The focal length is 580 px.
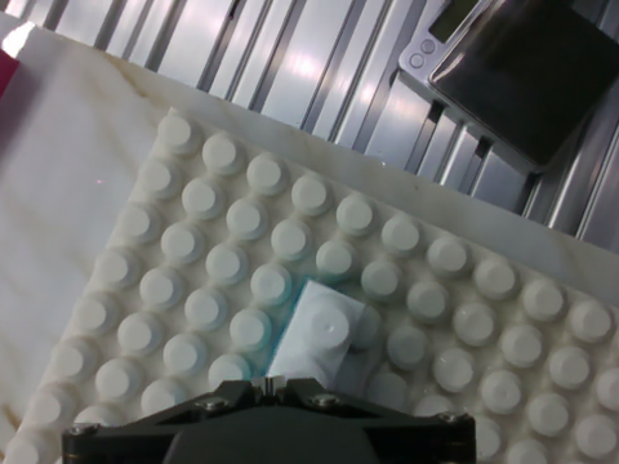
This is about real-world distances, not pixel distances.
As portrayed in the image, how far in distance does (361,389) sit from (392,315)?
0.169ft

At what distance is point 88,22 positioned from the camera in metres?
0.411

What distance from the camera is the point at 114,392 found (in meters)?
0.360

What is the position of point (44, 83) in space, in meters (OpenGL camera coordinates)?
(-0.188, 0.106, -0.406)

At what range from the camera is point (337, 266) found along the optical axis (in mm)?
369

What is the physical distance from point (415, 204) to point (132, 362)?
218mm

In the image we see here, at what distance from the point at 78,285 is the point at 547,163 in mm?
333

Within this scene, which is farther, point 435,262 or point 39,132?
point 39,132

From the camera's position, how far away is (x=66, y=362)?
361 mm

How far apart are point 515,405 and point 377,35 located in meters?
0.265

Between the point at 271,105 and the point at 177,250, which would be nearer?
the point at 177,250

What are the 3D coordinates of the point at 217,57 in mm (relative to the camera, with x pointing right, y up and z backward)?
(-66, 125, -414)

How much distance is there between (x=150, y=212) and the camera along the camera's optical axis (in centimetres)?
36.9

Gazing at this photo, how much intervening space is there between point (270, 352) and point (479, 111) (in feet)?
0.702

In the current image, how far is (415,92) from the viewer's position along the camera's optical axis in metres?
0.417

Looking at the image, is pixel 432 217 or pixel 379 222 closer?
pixel 379 222

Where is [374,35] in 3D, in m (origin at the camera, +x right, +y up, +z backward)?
(0.046, 0.141, -0.419)

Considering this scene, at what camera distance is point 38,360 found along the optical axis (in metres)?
0.398

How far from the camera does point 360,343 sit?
14.67 inches

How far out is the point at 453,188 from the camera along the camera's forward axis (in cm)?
41.5

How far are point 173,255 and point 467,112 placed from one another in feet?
0.721
